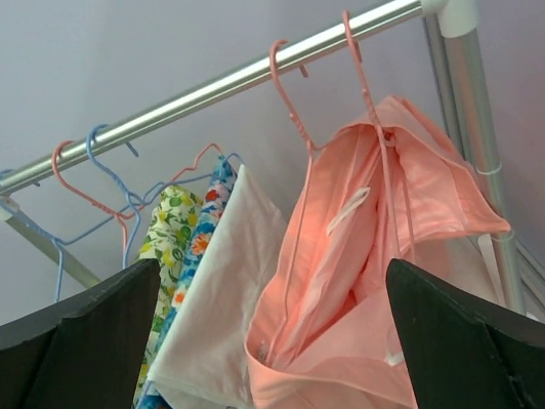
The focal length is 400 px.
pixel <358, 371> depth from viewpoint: 31.1 cm
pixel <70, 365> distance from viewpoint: 8.4 cm
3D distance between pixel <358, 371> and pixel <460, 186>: 22.2 cm
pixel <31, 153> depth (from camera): 66.8 cm
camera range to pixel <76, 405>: 8.7 cm
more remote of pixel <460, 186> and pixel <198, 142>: pixel <198, 142>
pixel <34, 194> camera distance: 71.8 cm
